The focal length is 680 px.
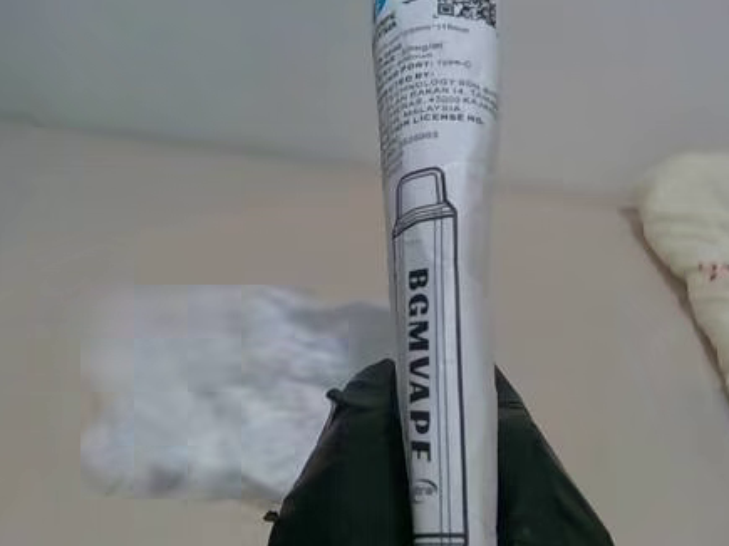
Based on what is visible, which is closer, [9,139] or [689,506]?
[689,506]

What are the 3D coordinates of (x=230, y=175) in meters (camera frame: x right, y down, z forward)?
(-0.171, -0.125, 0.873)

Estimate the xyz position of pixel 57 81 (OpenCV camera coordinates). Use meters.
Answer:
(-0.430, -0.269, 0.958)

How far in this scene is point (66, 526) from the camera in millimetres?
388

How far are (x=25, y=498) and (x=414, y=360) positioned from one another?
0.415 meters

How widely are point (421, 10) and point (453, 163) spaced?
2.4cm

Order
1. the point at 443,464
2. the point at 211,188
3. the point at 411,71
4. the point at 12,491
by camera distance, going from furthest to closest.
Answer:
the point at 211,188
the point at 12,491
the point at 411,71
the point at 443,464

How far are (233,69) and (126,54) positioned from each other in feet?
0.502

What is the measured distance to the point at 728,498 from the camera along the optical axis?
435 mm

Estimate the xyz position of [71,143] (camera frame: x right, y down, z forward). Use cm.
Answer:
(-40.1, -17.8, 93.2)

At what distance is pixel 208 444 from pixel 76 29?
696mm

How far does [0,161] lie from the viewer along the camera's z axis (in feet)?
2.861

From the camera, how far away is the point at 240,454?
447 millimetres

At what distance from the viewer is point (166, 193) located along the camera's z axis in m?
0.819

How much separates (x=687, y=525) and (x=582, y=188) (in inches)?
20.88

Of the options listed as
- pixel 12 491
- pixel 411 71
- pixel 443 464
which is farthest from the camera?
pixel 12 491

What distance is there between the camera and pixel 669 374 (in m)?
0.550

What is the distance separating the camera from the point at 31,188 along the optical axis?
81.8cm

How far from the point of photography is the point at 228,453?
448mm

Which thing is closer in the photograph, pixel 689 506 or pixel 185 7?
pixel 689 506

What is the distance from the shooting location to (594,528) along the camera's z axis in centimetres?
6.9

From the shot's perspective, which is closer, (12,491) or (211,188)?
(12,491)
